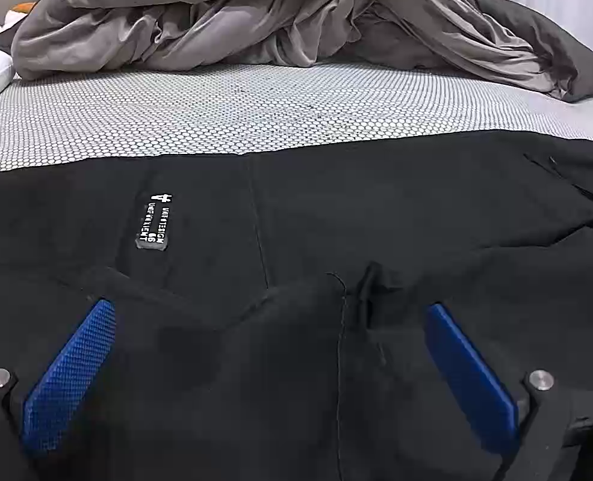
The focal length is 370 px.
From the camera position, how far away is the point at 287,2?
505 mm

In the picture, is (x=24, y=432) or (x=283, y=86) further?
(x=283, y=86)

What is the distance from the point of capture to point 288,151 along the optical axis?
1.109 feet

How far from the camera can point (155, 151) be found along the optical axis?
35.2cm

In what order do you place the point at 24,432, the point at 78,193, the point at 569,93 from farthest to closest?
1. the point at 569,93
2. the point at 78,193
3. the point at 24,432

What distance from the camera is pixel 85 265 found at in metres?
0.215

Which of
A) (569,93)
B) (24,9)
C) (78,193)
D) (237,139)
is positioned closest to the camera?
(78,193)

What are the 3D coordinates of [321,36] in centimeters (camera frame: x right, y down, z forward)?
(4.9, -35.8, 58.3)

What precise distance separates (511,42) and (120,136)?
2.779ft

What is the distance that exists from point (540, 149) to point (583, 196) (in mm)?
91

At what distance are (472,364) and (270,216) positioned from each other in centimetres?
20.3

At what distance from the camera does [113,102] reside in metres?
0.439

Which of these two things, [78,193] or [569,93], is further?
[569,93]

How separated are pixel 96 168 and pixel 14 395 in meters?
0.294

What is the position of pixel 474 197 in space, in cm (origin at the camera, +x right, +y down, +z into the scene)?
(15.3, -3.4, 29.2)

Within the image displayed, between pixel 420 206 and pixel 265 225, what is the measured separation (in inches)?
4.86

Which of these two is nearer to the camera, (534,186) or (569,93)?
(534,186)

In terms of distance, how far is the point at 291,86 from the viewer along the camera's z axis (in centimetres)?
51.1

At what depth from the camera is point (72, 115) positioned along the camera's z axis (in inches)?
16.17

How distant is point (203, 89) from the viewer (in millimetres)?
476

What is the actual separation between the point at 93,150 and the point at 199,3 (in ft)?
0.988

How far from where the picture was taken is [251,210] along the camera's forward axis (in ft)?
0.896

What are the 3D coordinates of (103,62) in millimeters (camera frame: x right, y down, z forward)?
(-308, -282, 485)
